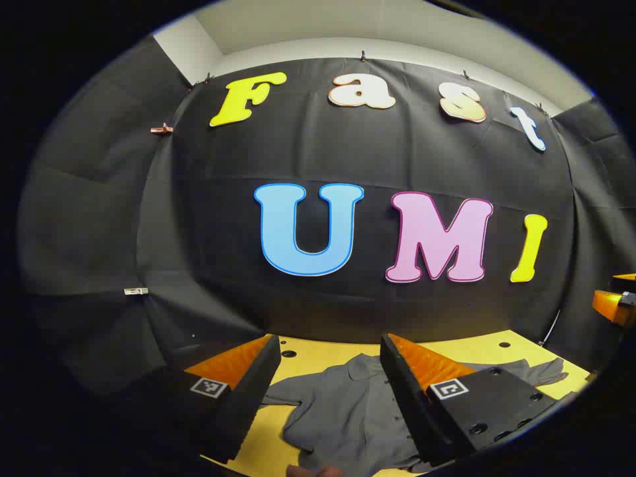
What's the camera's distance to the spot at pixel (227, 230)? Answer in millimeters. About 690 mm.
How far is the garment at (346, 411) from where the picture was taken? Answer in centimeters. It's roughly 35.0 cm from the lens.
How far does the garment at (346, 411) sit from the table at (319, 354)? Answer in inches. ~12.4 in
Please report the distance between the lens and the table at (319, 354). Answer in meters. The table at (319, 354) sits about 0.659 m away.
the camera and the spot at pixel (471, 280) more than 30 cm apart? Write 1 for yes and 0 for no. 1
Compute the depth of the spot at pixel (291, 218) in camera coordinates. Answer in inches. Approximately 25.4 in.
